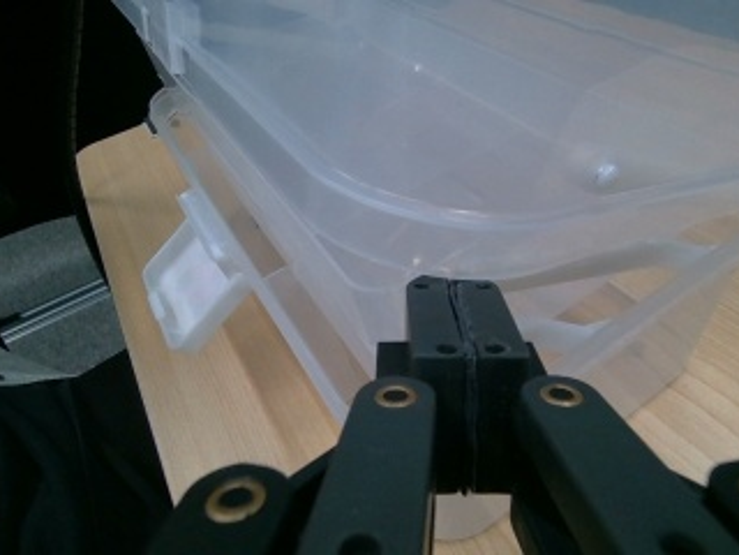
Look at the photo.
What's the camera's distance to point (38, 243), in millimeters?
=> 1629 millimeters.
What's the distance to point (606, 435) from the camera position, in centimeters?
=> 5.9 centimeters.
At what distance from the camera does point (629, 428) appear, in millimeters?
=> 60 millimeters.
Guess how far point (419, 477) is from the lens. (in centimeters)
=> 5.5 centimeters.
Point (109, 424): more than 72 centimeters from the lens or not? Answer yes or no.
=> No.
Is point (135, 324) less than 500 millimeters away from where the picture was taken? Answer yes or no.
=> Yes.
